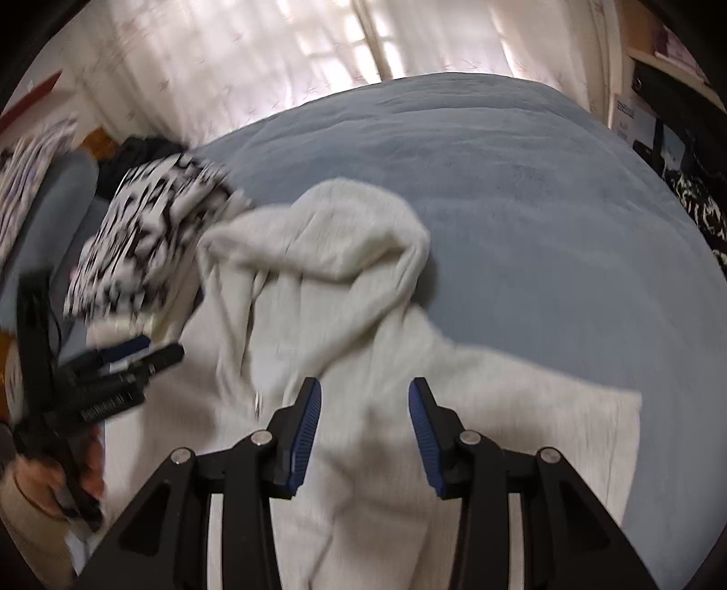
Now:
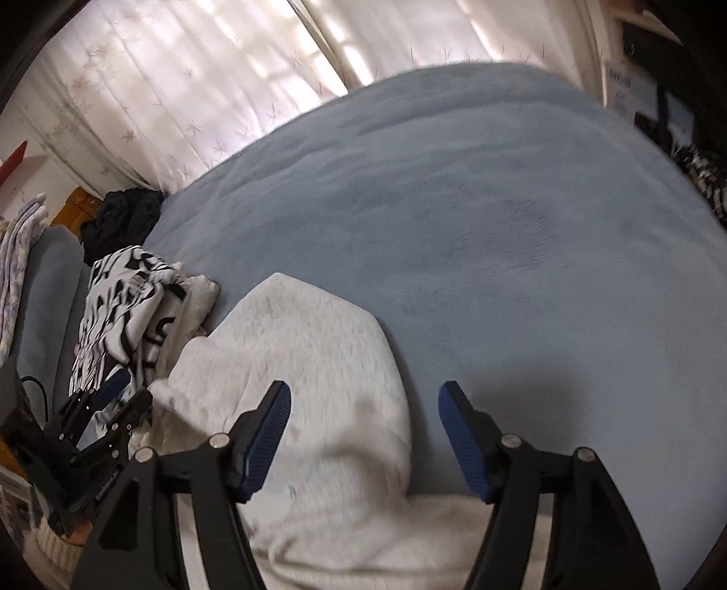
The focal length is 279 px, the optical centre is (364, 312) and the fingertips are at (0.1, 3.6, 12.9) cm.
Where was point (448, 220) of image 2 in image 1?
[468, 170]
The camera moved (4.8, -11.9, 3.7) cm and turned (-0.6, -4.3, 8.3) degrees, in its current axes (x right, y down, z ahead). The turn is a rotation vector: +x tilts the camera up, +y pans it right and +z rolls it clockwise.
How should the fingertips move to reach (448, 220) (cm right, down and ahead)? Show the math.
Same point in image 1: (468, 170)
Lens distortion: too large to triangulate
Depth ≈ 27.2 cm
Right of the camera ≈ 8.8 cm
Down from the camera ≈ -9.6 cm
From the fingertips = (right, down, depth) - fingertips = (8.8, -9.6, 27.2) - (0.1, 3.6, 12.9) = (8.7, -13.2, 14.3) cm
Between the fingers? no
